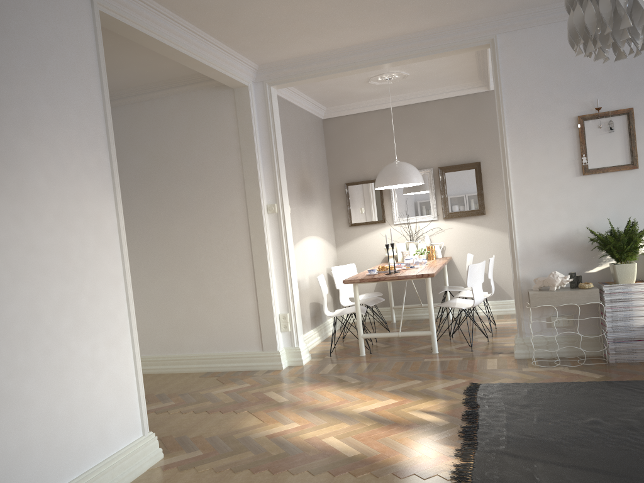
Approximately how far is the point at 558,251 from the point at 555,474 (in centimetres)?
237

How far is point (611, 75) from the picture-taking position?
4319mm

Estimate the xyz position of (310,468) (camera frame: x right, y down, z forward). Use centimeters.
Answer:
(-6, 114, 291)

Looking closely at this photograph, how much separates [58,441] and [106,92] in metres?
1.86

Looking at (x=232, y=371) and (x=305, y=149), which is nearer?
(x=232, y=371)

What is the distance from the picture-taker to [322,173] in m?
7.04

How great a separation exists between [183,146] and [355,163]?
252 centimetres

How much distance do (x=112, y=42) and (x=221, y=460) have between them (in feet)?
10.1

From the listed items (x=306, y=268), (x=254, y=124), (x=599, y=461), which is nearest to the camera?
(x=599, y=461)

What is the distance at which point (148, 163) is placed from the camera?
17.9ft

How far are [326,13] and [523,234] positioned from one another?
2.33 m

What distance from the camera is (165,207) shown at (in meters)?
5.42

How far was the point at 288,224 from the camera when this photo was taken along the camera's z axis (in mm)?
5274

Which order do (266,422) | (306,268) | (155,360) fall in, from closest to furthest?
(266,422) < (155,360) < (306,268)

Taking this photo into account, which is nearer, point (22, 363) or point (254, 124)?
point (22, 363)

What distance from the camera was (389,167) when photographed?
588cm

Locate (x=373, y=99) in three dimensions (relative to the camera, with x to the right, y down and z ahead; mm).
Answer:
(636, -1868, 6915)

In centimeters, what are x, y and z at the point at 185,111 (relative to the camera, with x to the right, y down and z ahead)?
(-130, -132, 529)

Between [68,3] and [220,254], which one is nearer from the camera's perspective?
[68,3]

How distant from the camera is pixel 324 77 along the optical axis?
5043mm

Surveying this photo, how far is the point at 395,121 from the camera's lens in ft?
22.8

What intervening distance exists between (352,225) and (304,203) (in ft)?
3.70

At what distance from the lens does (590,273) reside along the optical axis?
14.6ft
